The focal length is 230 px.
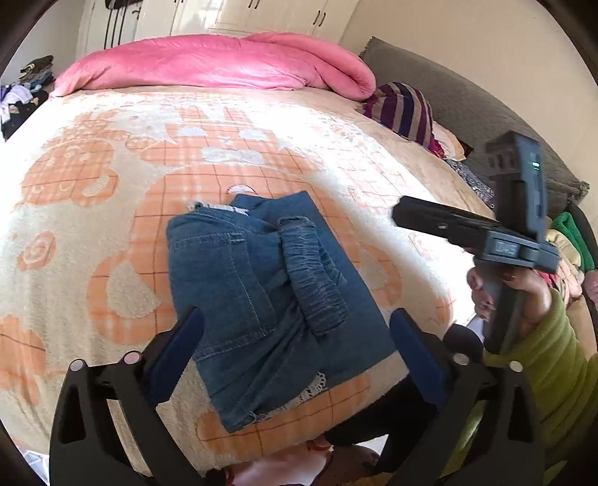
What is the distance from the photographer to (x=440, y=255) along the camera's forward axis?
0.365 metres

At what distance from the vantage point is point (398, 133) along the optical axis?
95.4 cm

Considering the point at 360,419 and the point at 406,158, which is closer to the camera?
the point at 360,419

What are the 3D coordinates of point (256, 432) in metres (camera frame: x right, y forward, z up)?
(-0.035, 0.146, -0.160)

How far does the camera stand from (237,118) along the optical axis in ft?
1.502

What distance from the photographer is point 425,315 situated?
275mm

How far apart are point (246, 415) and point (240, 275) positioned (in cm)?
10.4

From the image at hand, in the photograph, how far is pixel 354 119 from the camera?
0.809 metres

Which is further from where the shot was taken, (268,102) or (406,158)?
(406,158)

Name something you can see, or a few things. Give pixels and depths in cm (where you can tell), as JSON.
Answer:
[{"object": "grey headboard", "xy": [467, 112], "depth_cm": 97.5}, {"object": "pink duvet", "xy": [224, 64], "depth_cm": 58.3}, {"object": "green sleeve", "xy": [553, 359]}, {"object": "striped pillow", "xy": [404, 108], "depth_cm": 91.5}, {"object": "blue denim pants", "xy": [262, 284], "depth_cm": 17.7}, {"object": "orange-and-cream blanket", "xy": [112, 209], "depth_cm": 21.1}]

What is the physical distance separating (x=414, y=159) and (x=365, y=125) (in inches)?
9.72

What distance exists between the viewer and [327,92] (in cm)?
106.4

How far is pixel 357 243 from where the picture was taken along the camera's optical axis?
1.029 ft

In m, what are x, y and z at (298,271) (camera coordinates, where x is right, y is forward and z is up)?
(0.001, 0.184, -0.021)

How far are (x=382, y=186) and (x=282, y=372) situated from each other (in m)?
0.427

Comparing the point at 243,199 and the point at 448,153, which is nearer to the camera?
the point at 243,199

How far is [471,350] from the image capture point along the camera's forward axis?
25.6 centimetres

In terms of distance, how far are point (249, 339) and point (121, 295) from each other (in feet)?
0.435
